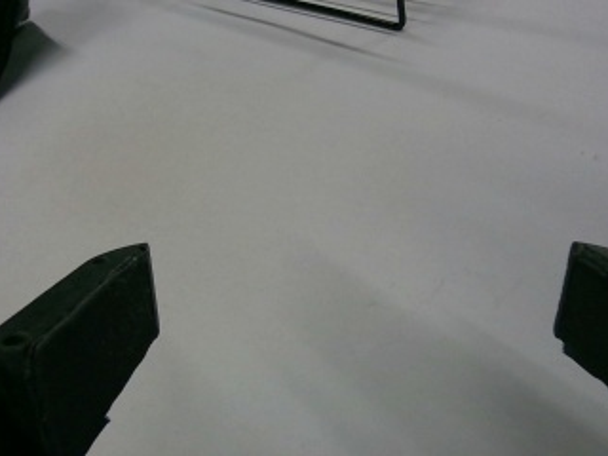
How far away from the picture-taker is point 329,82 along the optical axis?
233 millimetres

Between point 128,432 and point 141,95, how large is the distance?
0.712ft

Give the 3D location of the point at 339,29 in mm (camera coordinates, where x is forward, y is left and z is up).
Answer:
(266, -23, 129)

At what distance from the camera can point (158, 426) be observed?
0.139 m

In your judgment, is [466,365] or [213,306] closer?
[466,365]

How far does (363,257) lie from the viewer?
15.8 centimetres

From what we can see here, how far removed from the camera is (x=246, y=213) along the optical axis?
0.188 metres

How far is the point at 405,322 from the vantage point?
138 mm

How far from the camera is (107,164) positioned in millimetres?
241

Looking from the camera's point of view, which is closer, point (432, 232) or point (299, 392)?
point (299, 392)

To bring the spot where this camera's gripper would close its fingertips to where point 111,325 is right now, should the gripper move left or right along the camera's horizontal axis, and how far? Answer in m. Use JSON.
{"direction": "left", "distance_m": 0.046}

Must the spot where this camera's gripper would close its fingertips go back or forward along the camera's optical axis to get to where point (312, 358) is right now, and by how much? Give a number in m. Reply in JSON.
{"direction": "forward", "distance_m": 0.027}

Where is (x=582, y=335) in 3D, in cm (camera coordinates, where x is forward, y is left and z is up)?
(8.1, -5.6, -2.2)

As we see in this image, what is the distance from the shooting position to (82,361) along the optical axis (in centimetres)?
6.6

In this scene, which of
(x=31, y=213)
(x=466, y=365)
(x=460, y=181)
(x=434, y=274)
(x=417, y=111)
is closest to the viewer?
(x=466, y=365)

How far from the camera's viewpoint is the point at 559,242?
14.0 centimetres

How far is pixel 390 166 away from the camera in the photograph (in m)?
0.182

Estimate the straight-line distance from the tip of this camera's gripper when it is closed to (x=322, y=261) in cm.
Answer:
5.0

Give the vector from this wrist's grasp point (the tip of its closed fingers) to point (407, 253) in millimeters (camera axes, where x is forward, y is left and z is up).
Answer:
(41, -26, -3)

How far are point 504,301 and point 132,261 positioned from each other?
0.371 ft

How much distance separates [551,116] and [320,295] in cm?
12.8

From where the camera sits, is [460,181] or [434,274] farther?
[460,181]

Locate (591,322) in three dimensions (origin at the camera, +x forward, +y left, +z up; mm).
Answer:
(79, -57, -18)

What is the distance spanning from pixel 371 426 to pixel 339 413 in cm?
1.1

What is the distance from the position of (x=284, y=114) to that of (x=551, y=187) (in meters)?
0.135

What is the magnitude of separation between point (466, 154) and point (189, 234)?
0.419 ft

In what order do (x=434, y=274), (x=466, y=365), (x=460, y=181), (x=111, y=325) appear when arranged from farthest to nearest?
(x=460, y=181) > (x=434, y=274) > (x=466, y=365) > (x=111, y=325)
